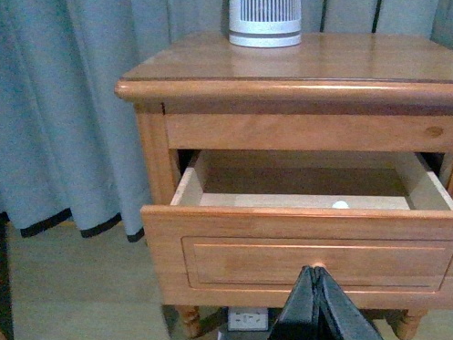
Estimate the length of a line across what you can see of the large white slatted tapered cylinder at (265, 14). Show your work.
Physical span ≈ 12.1 cm
Endpoints: (228, 14), (301, 14)
Apparent span = 301 - 228 = 73 px
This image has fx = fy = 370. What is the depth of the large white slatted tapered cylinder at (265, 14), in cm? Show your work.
Depth = focal length · physical span / apparent span = 370 · 12.1 / 73 = 61.3 cm
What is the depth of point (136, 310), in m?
0.749
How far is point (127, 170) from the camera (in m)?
0.781
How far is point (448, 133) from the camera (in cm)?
44.8
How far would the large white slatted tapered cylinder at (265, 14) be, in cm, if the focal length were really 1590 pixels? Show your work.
Depth = focal length · physical span / apparent span = 1590 · 12.1 / 73 = 263.5 cm
